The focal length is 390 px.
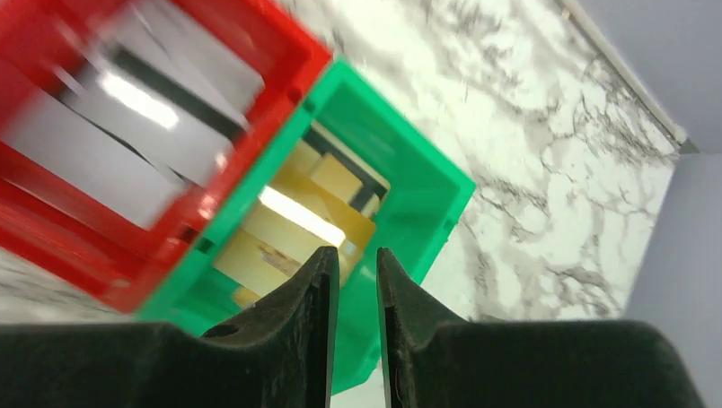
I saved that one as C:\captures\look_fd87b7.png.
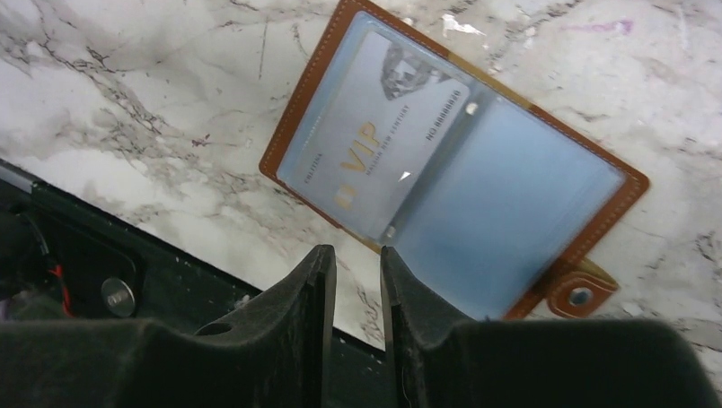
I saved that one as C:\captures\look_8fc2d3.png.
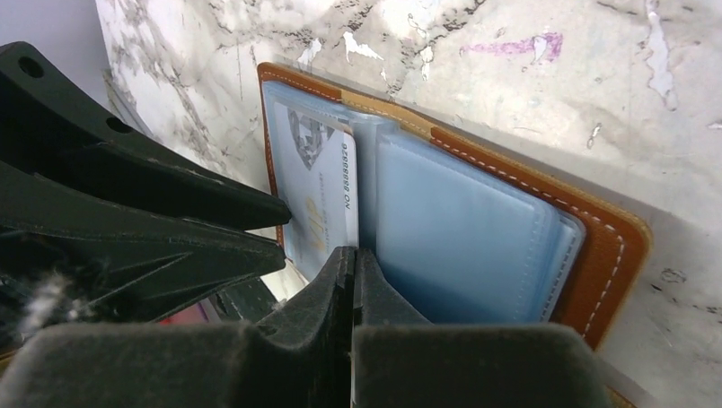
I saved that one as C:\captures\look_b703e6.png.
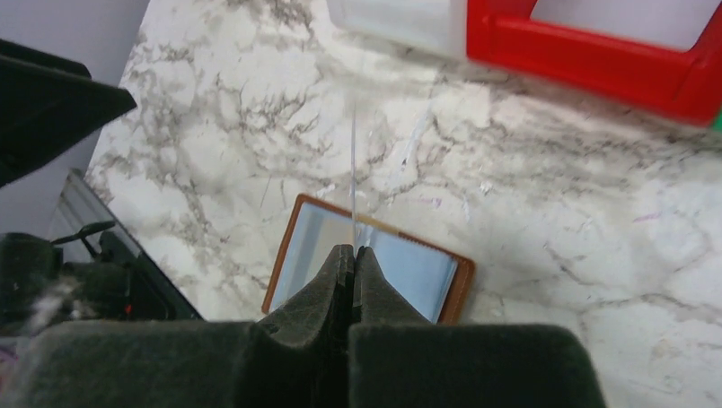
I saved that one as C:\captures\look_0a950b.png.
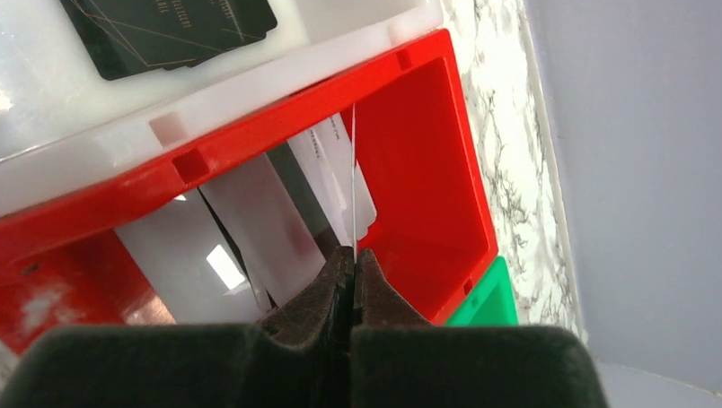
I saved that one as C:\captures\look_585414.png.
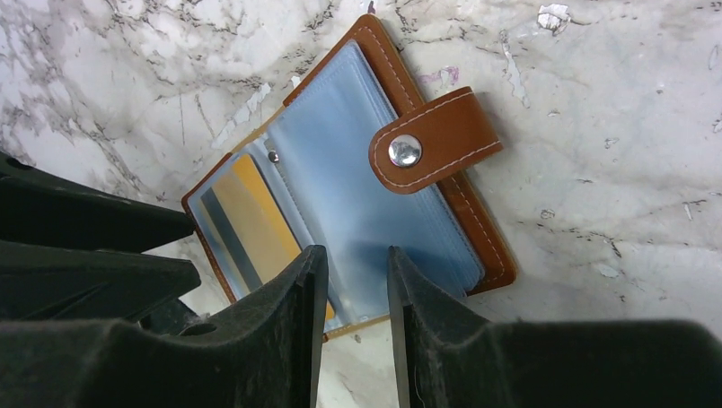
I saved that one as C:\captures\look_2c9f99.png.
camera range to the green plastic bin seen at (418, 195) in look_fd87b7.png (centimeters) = 28.1
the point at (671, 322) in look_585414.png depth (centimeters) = 49.2
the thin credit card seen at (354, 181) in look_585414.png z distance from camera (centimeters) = 22.7
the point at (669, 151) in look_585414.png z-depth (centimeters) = 38.7
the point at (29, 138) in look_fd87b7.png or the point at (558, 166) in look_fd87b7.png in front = point at (29, 138) in look_fd87b7.png
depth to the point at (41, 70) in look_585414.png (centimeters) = 13.4
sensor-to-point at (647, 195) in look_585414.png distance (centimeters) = 42.6
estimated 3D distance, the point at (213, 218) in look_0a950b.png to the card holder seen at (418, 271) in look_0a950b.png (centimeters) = 23.5
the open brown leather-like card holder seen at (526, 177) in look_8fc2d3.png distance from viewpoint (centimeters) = 16.8
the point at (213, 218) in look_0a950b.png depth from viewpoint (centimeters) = 38.9
